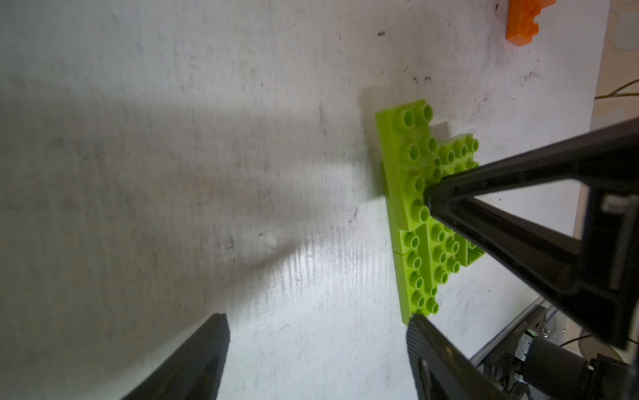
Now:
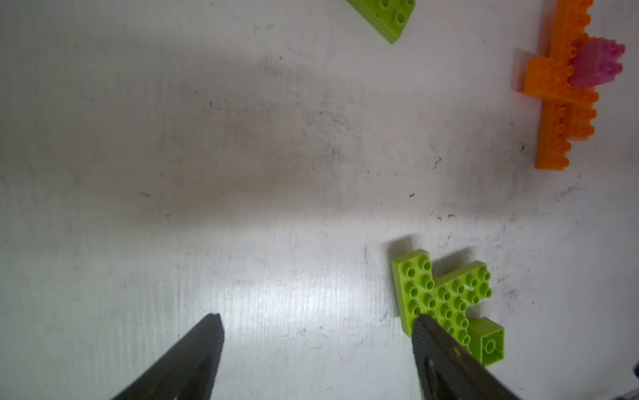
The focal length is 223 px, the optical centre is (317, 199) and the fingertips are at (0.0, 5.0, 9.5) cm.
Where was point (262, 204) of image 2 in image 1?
out of view
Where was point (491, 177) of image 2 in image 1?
[467, 35]
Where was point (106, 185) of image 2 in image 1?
out of view
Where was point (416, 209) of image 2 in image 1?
[387, 58]
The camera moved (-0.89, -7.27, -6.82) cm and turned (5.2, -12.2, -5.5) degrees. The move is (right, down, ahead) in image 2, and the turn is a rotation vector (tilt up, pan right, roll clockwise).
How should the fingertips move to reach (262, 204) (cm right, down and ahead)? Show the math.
Same point in image 1: out of view, so can't triangulate
Depth by eye ≈ 16.0 cm
Right of the camera = (x - centre x) · depth / focal length = (262 - 317) · 16.0 / 223 = -3.9 cm
Down from the camera = (y - centre y) · depth / focal length = (204 - 199) · 16.0 / 223 = 0.4 cm
From the fingertips = (right, down, depth) - fingertips = (-3.9, 0.4, 16.0) - (0.0, 5.0, 9.5) = (-3.9, -4.6, 6.5) cm
Is that point where the fingertips would close? no
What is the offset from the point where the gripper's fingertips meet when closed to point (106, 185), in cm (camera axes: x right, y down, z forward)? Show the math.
Same point in image 1: out of view, so can't triangulate
Depth by eye ≈ 13.1 cm
Right of the camera = (x - centre x) · depth / focal length = (106 - 317) · 13.1 / 223 = -12.4 cm
Down from the camera = (y - centre y) · depth / focal length = (185 - 199) · 13.1 / 223 = -0.8 cm
From the fingertips = (right, down, depth) - fingertips = (-12.4, -0.8, 13.1) - (0.0, 5.0, 9.5) = (-12.4, -5.8, 3.6) cm
Is that point where the fingertips would close? no
